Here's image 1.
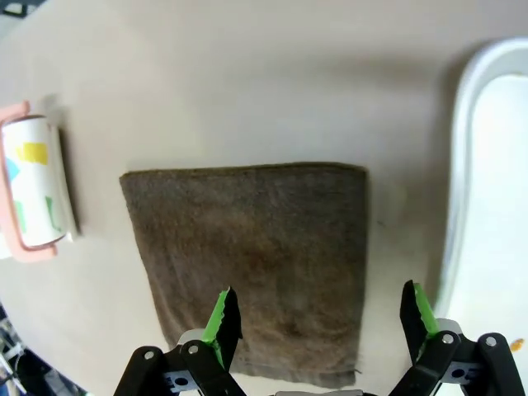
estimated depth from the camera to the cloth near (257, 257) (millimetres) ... 177
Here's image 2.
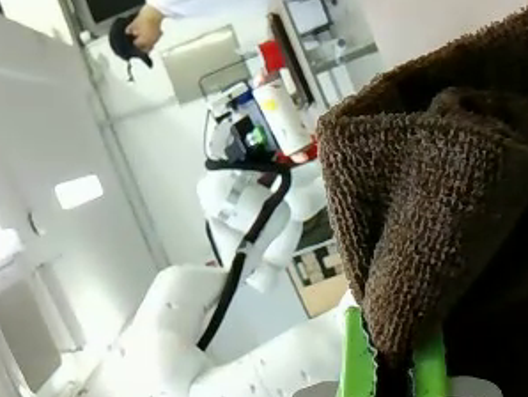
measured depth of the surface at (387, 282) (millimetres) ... 121
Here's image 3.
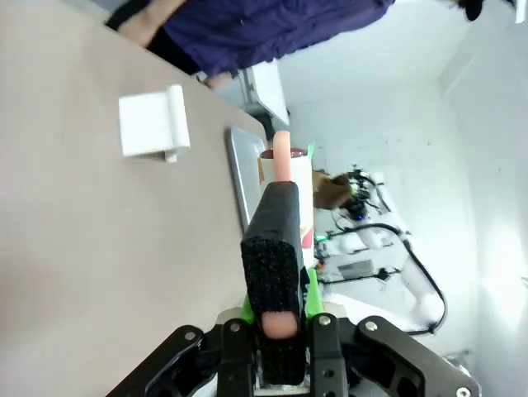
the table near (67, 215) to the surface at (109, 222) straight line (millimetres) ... 77
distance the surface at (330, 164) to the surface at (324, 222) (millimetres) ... 989
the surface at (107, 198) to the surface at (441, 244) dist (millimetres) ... 4133
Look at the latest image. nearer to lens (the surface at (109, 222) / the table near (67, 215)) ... table near (67, 215)
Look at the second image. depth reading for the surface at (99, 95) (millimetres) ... 5946
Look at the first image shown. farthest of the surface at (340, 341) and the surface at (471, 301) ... surface at (340, 341)
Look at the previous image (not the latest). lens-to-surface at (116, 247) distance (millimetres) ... 4981
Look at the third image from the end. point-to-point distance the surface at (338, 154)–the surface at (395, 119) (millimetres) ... 35
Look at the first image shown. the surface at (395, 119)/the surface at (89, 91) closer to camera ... surface at (395, 119)
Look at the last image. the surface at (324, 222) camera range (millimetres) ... 3704
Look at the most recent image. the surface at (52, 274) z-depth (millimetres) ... 285
